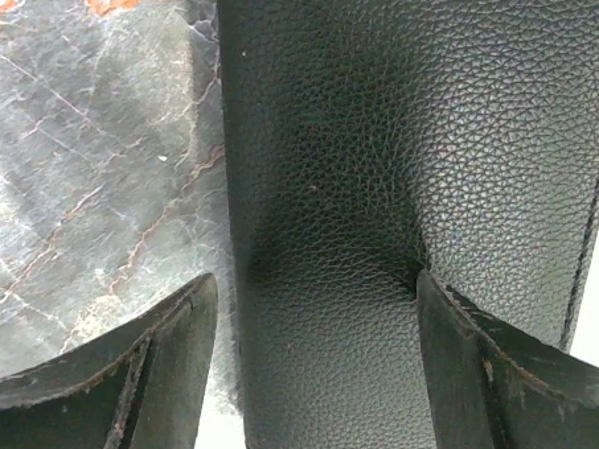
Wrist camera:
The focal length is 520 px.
> what's the real distance the surface at (258, 174) to the surface at (160, 123)
I need it in centimetres.
3.3
> depth check: the surface at (359, 429) vs the surface at (258, 174), which is farther
surface at (359, 429)
> the depth at the surface at (103, 266), in centimetres?
15.9
> What's the camera's distance to the surface at (458, 119), in centimetres?
13.7
> Determine the distance from the surface at (359, 429) to the surface at (458, 119). I need it in centimetres.
10.6
> The surface at (103, 266) and the surface at (70, 54): distance, in centimetres?
6.1
> the depth at the surface at (160, 123), in centimetres?
15.2
